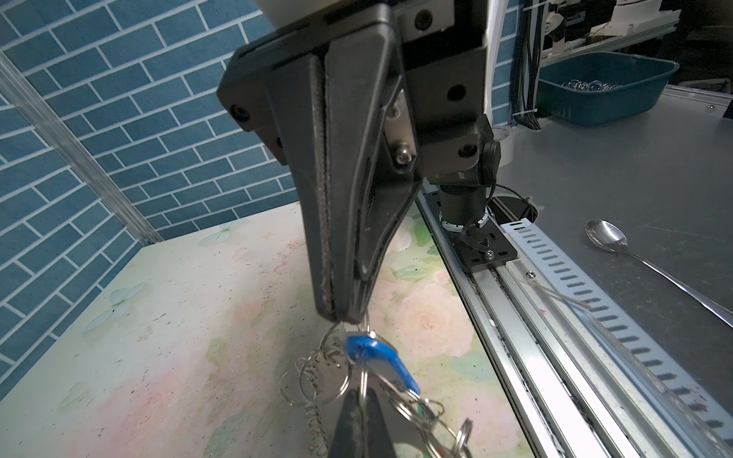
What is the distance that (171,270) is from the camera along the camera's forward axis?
54.8 centimetres

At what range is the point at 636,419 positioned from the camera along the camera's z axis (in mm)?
199

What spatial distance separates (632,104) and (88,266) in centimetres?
116.8

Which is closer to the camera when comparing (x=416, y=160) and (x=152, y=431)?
(x=416, y=160)

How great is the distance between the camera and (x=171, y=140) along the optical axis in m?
0.61

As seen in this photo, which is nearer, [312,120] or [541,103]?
[312,120]

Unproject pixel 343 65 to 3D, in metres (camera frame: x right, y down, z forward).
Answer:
(-0.007, -0.046, 0.082)

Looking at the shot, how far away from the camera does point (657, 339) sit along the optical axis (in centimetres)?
23.8

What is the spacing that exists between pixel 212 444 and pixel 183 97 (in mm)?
616

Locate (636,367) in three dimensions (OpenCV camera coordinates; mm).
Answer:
(234, 112, 225)

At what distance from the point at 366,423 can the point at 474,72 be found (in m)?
0.11

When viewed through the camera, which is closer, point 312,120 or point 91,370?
point 312,120

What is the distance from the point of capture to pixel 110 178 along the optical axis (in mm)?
642

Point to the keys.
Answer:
[379,356]

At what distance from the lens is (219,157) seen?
0.64 metres

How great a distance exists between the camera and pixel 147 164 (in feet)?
2.08

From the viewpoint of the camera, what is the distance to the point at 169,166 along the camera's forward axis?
2.105 feet

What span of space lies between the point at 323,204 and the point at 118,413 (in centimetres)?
44.3
